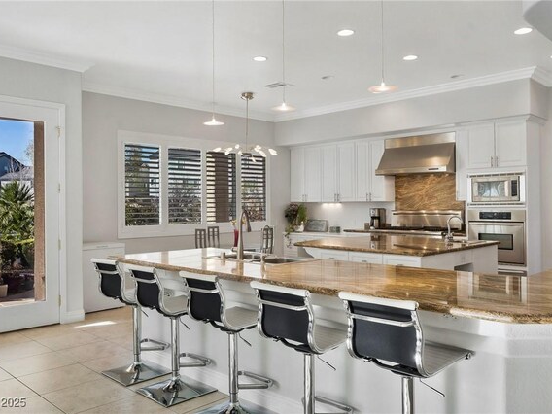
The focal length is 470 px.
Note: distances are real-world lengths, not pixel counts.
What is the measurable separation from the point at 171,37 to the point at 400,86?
3.20 m

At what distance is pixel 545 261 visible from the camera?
6.01 meters

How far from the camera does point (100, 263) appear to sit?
3.71 metres

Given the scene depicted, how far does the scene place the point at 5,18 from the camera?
4.10 meters

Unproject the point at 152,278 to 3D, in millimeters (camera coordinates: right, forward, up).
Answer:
(-859, 3288, -495)

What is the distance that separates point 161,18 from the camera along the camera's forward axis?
13.4 feet

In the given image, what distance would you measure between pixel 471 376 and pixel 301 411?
1.15 m

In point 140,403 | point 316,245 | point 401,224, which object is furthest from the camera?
point 401,224

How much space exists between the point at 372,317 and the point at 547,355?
0.80 m

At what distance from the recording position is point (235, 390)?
118 inches

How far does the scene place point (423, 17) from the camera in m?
4.03

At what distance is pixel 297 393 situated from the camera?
9.72ft

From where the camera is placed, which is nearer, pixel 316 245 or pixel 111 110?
pixel 316 245

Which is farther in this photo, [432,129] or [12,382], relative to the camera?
[432,129]

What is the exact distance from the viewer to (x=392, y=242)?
5149 millimetres

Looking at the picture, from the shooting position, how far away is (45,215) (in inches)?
205

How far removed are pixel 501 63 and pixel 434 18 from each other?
5.50 ft

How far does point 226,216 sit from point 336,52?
355 centimetres

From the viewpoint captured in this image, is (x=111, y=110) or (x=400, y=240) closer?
(x=400, y=240)

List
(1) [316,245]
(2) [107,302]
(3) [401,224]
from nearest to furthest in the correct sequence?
1. (1) [316,245]
2. (2) [107,302]
3. (3) [401,224]

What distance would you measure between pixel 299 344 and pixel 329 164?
5.65 m

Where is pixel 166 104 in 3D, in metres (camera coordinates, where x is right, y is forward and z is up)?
(-1.60, 6.95, 1.50)

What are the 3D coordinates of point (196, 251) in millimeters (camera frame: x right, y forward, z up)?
(-751, 4498, -420)
